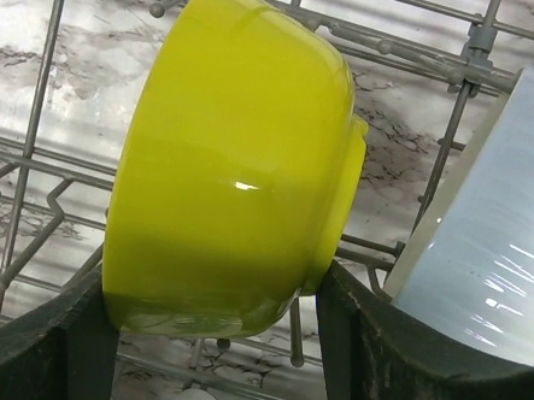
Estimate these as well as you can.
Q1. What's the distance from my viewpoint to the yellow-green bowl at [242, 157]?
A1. 113 millimeters.

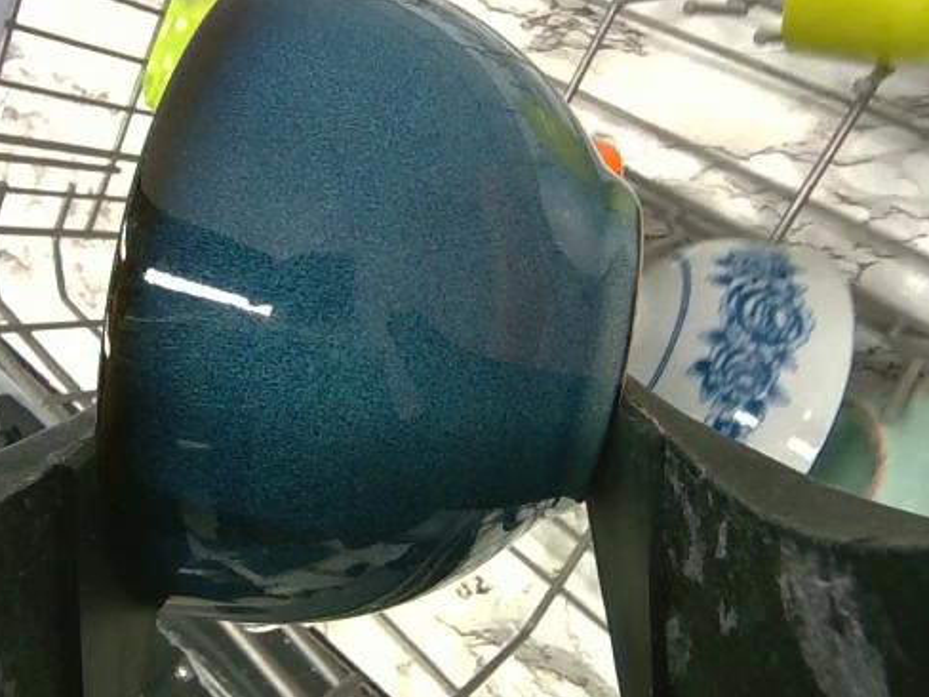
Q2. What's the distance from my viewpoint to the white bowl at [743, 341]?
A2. 210 millimeters.

